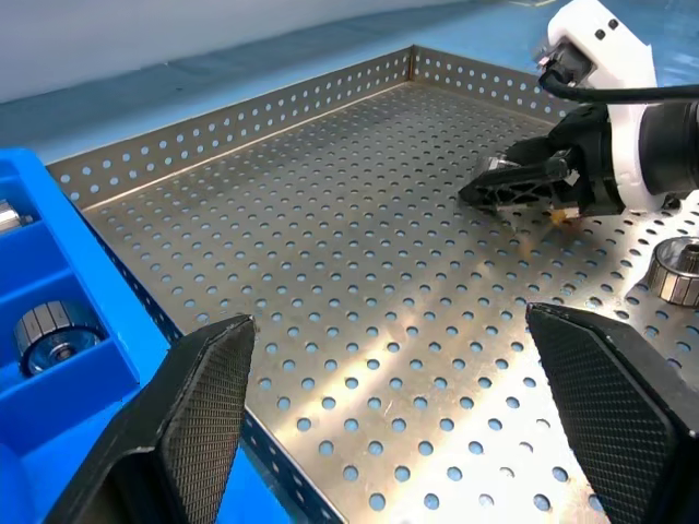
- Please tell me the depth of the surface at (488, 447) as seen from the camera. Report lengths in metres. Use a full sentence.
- From the viewpoint of this photo, the surface at (488, 447) is 0.202 metres away.
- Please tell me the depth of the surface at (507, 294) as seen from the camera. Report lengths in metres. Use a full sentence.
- From the viewpoint of this photo, the surface at (507, 294) is 0.275 metres away.
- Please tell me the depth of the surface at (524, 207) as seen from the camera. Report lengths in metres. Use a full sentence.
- From the viewpoint of this photo, the surface at (524, 207) is 0.328 metres away.
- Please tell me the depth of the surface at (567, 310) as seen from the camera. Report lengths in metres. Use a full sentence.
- From the viewpoint of this photo, the surface at (567, 310) is 0.093 metres away.
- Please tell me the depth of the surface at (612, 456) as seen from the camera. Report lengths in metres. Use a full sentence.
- From the viewpoint of this photo, the surface at (612, 456) is 0.072 metres away.
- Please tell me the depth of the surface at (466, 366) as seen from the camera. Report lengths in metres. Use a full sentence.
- From the viewpoint of this photo, the surface at (466, 366) is 0.237 metres away.
